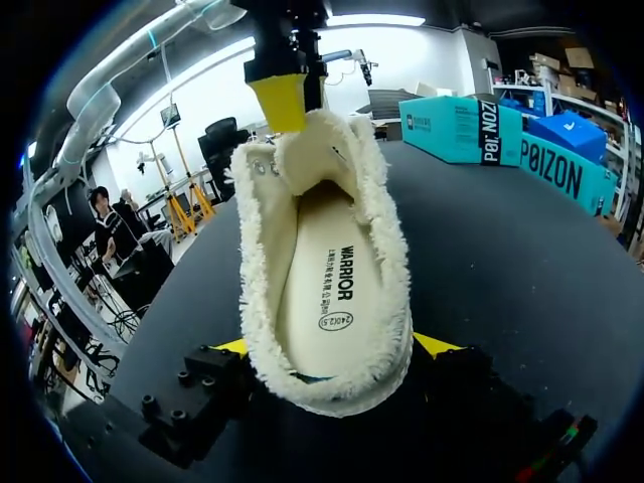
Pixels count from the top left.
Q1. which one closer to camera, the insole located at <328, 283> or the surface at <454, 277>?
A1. The insole located at <328, 283>.

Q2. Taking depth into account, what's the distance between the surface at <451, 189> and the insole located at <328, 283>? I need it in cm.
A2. 25.2 cm.

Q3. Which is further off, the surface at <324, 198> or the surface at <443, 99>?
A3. The surface at <443, 99>.

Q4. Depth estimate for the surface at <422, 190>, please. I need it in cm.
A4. 26.7 cm.

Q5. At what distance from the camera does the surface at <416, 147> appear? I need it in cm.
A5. 51.5 cm.

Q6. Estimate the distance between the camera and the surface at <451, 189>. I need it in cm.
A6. 25.9 cm.

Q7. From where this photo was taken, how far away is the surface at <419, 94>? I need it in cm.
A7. 220.6 cm.

